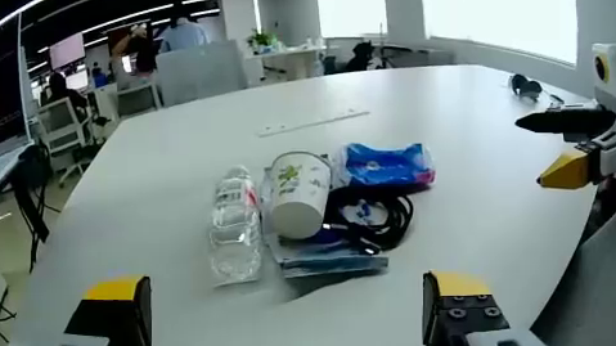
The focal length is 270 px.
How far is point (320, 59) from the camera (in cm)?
279.4
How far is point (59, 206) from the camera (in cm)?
190.5
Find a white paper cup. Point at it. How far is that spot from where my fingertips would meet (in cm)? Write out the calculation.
Where the fingertips would meet: pixel (272, 268), depth ≈ 12.4 cm
White paper cup: pixel (298, 174), depth ≈ 28.2 cm
Forward = object depth − fingertip depth = 28.2 − 12.4 = 15.8 cm
Right of the fingertips ≈ 2.4 cm
Down from the fingertips ≈ -3.9 cm
Distance = √(forward² + right² + down²) = √(15.8² + 2.4² + (-3.9)²) = 16.5 cm
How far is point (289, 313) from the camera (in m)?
0.211
